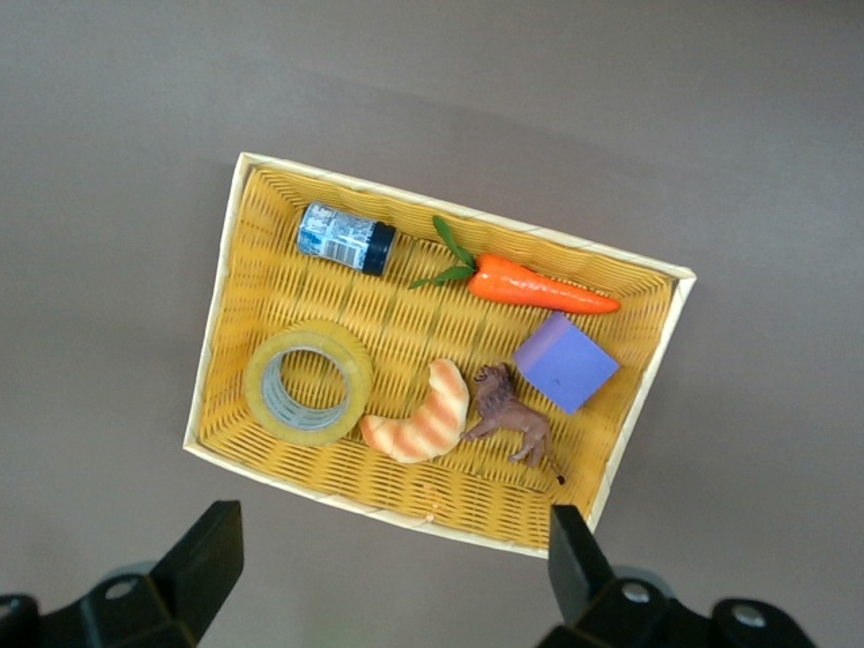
Name the horizontal side of the gripper, as seen in the picture, where the yellow basket near (469, 496) is.
[A] left
[B] right
B
On the image's horizontal axis, does the yellow basket near (469, 496) fall left or right of the tape?
[A] left
[B] right
B
So if the bread-like toy near (421, 438) were to go to where the tape near (299, 424) is, what's that move in the camera's left/right, up/down and forward/back?
[A] 11.5 centimetres to the right, 1.4 centimetres up, 0.7 centimetres back
[B] 11.5 centimetres to the left, 1.4 centimetres up, 0.7 centimetres back
B
